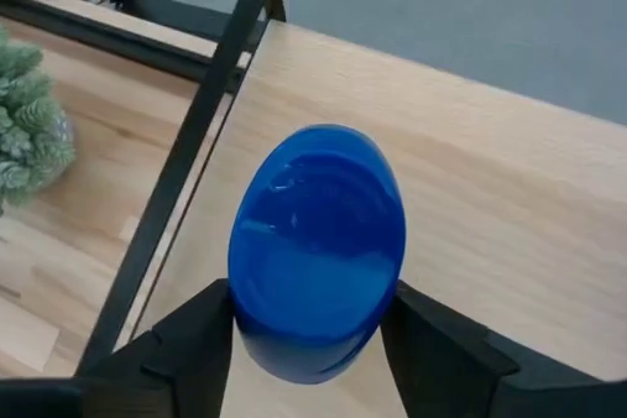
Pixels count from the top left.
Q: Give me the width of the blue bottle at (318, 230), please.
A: The breadth of the blue bottle at (318, 230) is about 3.9 centimeters.
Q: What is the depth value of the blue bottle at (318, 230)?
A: In camera coordinates, the blue bottle at (318, 230) has a depth of 9.1 centimeters.
